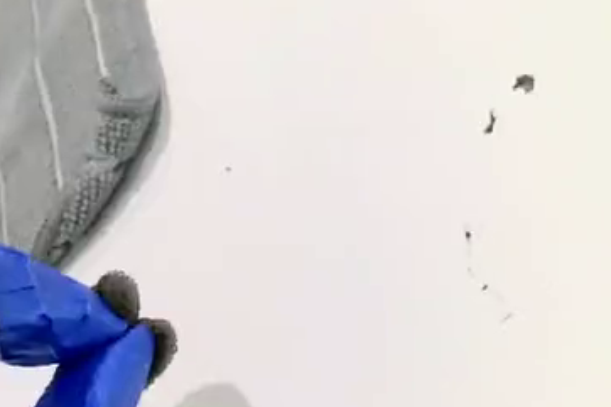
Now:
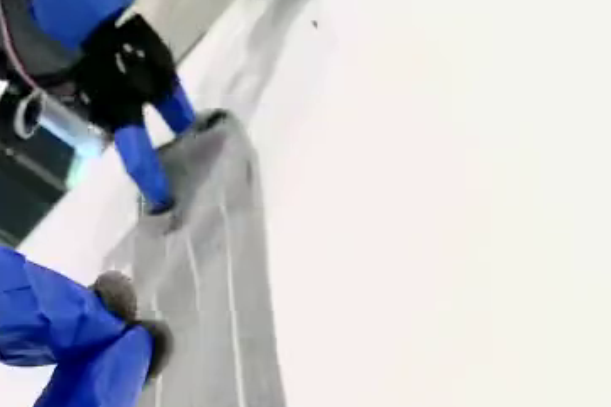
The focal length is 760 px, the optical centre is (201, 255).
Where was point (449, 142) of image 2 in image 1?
out of view
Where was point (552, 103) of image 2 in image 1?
out of view
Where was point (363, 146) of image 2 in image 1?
out of view
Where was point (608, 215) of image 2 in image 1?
out of view
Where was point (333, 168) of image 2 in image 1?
out of view
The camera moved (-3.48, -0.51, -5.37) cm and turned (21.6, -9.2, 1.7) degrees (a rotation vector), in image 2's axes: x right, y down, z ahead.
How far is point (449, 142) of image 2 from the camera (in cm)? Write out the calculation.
In image 1: out of view, so can't triangulate
Depth: about 32.0 cm
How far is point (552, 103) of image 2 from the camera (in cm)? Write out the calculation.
In image 1: out of view, so can't triangulate
Depth: about 28.6 cm
